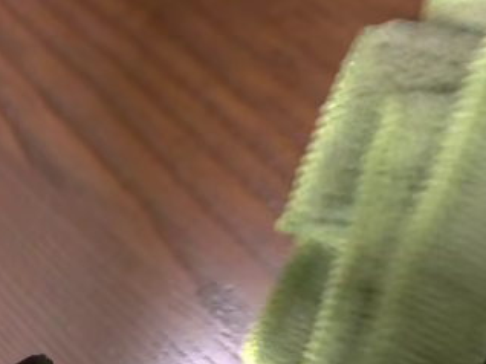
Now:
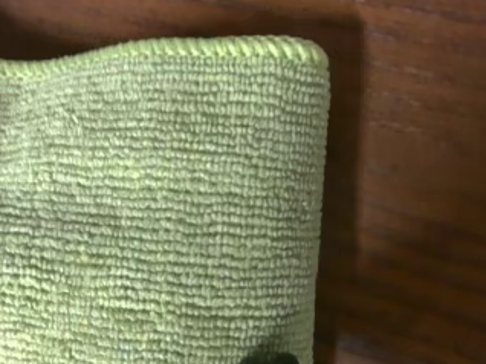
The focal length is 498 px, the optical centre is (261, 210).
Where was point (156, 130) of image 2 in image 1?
out of view
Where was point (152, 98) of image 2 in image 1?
out of view
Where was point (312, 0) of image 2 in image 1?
out of view
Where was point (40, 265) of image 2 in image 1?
out of view
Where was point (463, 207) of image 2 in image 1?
out of view
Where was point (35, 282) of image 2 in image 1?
out of view
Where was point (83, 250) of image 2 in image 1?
out of view
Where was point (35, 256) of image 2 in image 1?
out of view
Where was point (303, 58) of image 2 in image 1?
out of view
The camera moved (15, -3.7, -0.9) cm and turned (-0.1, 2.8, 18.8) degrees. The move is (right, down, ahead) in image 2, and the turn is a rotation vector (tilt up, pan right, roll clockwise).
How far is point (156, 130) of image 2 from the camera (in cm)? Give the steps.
In image 1: out of view, so can't triangulate
Depth by eye ≈ 9.6 cm
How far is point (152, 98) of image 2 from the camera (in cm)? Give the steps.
In image 1: out of view, so can't triangulate
Depth by eye ≈ 9.7 cm
